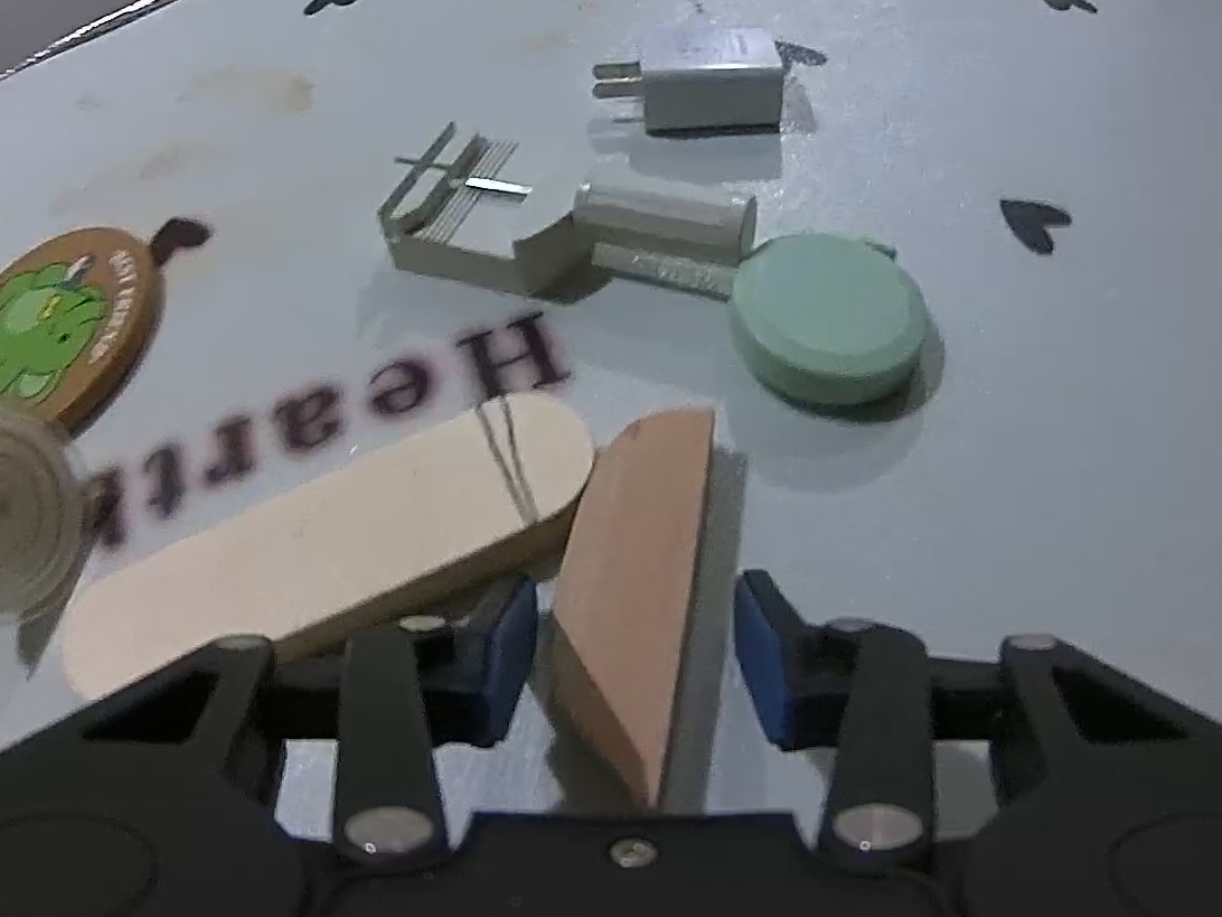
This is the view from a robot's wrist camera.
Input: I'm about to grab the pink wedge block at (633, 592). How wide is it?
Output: 2.6cm
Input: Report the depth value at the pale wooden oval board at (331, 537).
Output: 16.8cm
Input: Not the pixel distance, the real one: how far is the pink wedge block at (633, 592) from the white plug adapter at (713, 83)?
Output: 16.8cm
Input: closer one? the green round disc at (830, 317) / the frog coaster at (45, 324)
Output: The green round disc
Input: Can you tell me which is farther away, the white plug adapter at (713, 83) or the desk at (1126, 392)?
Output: The white plug adapter
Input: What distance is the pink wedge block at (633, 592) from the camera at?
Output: 15.5cm
